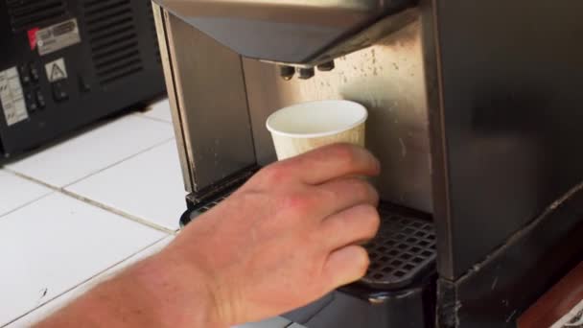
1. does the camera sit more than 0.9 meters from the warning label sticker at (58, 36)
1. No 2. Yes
2
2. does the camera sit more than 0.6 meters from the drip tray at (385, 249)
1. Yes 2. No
1
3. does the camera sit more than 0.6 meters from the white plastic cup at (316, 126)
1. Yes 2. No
1
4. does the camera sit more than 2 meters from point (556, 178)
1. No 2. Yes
1
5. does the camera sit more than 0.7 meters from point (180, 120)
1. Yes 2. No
1
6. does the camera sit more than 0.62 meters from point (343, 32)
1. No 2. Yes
2
